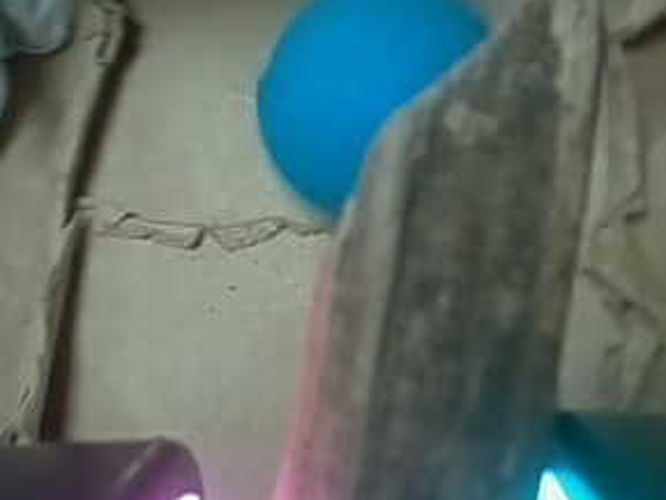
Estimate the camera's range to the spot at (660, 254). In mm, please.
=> 128 mm
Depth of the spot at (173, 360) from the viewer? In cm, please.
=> 14.9 cm
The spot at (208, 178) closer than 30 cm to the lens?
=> yes
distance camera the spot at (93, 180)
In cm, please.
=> 15.4 cm
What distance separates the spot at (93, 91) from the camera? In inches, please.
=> 5.9 in
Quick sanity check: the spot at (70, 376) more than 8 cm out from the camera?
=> yes
